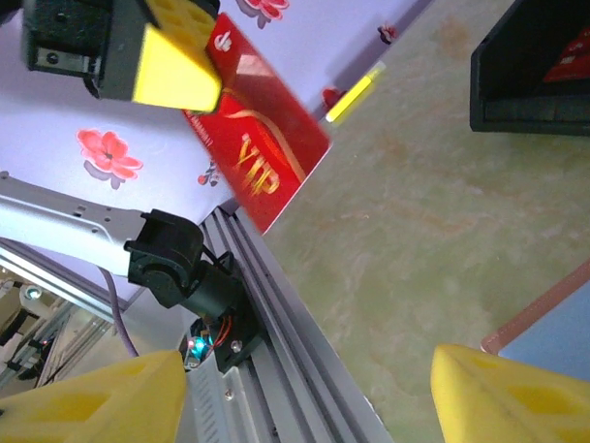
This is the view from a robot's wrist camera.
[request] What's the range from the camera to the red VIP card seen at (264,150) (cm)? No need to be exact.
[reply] Close to 15 centimeters.
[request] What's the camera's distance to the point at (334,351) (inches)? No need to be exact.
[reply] The camera is 13 inches from the point at (334,351).
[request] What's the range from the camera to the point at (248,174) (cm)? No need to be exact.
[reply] I'd estimate 16 centimeters.
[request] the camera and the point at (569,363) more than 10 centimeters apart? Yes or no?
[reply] yes
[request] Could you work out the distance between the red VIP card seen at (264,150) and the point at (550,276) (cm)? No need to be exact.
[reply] Approximately 21 centimeters.
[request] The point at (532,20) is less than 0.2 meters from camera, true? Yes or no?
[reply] no
